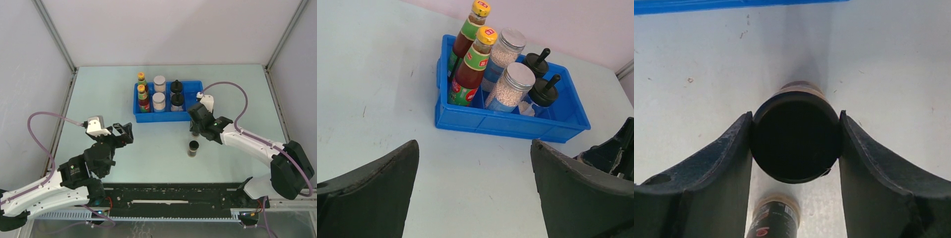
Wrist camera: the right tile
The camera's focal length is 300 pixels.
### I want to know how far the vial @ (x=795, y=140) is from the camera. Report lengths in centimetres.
approx. 12.8 cm

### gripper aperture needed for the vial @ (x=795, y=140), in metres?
approx. 0.040 m

